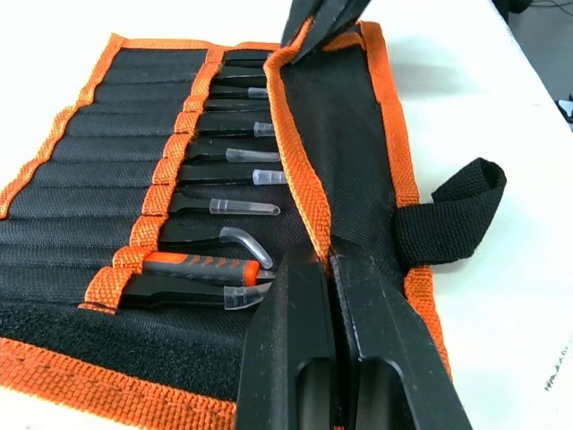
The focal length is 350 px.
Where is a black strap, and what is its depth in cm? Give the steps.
Position in the image: (451, 210)
Edge pixels: (399, 254), (504, 187)
Size in pixels = √((504 - 399)² + (254 - 187)²) = 125 px
Actual size ≈ 4.3 cm
Depth = focal length × actual size / size in pixels = 350 × 4.3 / 125 = 12.0 cm
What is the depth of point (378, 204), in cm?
13.0
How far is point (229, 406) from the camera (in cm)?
8.9
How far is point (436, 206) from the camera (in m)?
0.121
